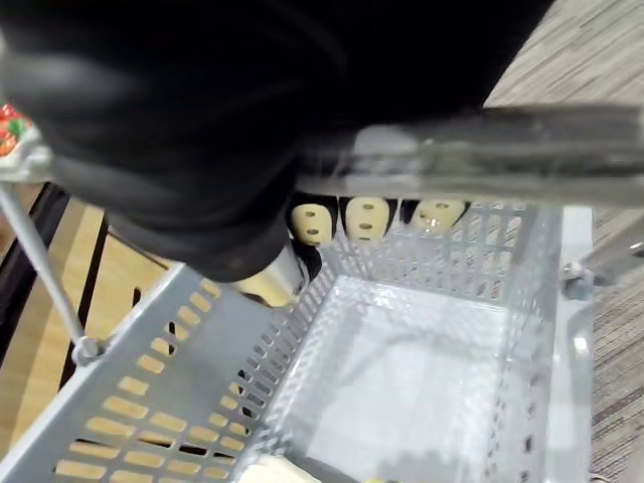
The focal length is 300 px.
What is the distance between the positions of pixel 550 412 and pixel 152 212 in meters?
0.154

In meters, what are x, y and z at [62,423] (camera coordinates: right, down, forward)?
(-0.143, 0.097, 0.170)

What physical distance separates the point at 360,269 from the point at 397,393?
0.141 m

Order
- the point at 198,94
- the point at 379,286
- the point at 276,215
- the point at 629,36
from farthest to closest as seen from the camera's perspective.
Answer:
the point at 629,36 > the point at 379,286 > the point at 276,215 > the point at 198,94

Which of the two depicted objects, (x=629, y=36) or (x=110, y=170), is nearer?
(x=110, y=170)

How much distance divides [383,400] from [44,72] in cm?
33.5

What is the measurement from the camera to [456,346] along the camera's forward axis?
311 mm

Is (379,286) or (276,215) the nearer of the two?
(276,215)

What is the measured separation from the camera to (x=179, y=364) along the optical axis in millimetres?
233

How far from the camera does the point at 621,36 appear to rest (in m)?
0.863

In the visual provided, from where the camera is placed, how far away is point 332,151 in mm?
64

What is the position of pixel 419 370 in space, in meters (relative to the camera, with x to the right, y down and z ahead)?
(0.107, 0.122, 0.313)

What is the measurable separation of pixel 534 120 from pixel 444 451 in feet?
1.036

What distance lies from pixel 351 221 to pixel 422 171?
3.6cm

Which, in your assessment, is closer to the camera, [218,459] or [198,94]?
[198,94]

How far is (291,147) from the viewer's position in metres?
0.061

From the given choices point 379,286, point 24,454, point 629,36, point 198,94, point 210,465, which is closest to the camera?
point 198,94

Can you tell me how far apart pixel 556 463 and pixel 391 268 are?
0.248 m

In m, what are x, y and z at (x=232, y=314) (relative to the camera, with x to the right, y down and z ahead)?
(-0.073, 0.055, 0.271)

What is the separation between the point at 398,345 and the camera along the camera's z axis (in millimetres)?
330

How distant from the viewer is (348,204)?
88mm

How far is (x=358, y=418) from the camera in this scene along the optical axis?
30.0 centimetres

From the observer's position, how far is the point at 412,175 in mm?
61
